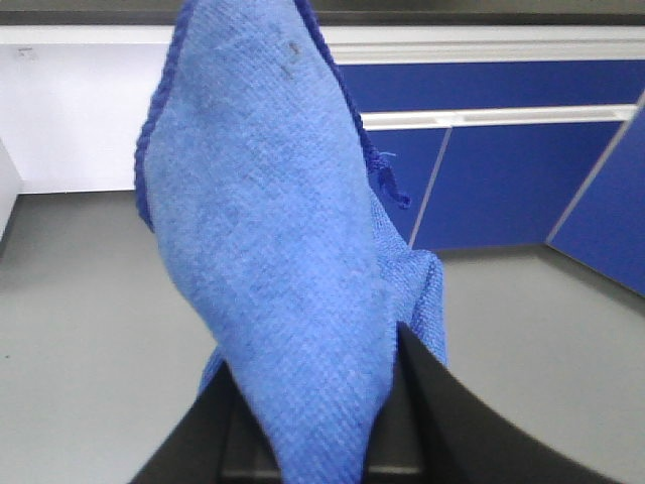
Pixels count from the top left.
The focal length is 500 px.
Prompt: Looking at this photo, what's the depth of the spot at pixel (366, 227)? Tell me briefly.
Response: Roughly 4 inches from the viewpoint.

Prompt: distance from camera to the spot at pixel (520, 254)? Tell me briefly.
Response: Maybe 56 inches.

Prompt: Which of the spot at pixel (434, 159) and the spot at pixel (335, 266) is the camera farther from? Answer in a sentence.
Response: The spot at pixel (434, 159), it's more distant.

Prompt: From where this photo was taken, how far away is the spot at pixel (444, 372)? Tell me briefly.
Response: 4 inches from the camera.

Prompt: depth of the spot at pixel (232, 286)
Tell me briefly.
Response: Roughly 4 inches from the viewpoint.

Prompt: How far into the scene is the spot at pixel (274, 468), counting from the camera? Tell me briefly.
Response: Around 3 inches.

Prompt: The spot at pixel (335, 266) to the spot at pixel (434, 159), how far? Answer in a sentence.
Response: They're about 40 inches apart.

